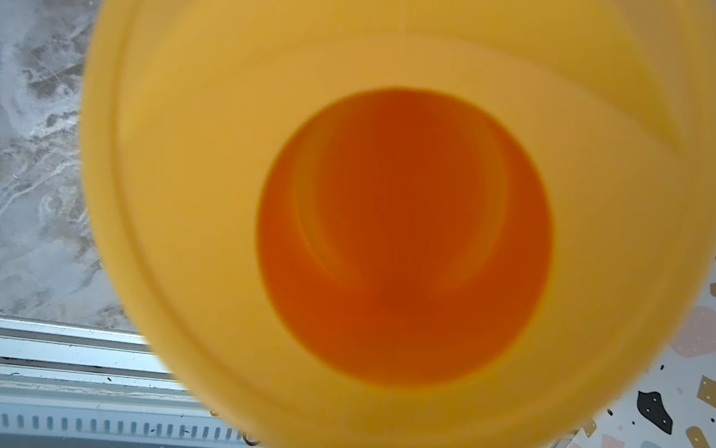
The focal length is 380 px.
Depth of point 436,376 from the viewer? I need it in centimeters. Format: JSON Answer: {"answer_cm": 6.3}
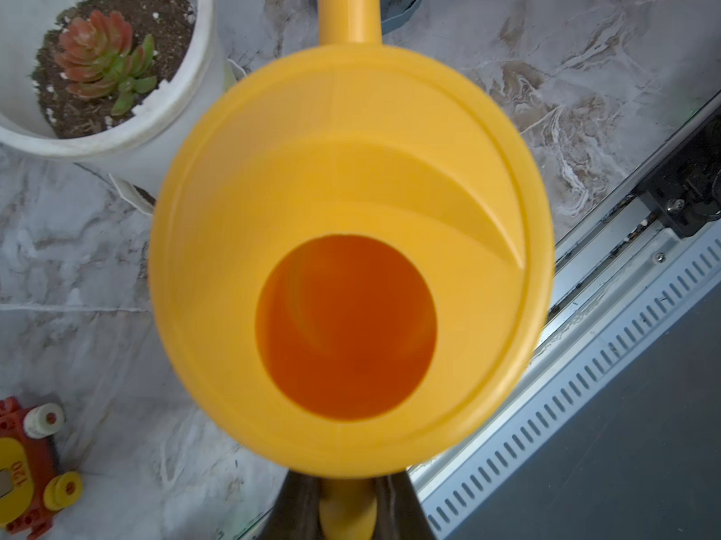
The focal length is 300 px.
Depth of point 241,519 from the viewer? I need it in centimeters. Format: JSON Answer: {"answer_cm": 28.1}
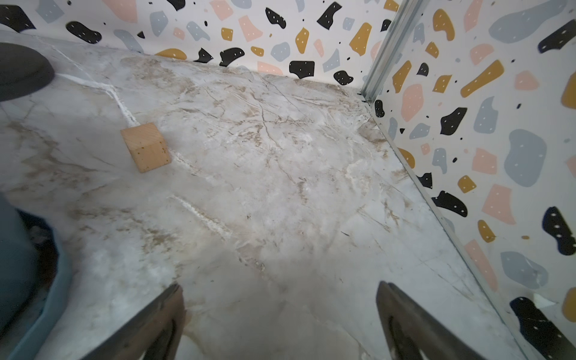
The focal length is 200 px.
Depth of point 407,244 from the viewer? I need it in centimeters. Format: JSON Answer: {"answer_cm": 21.1}
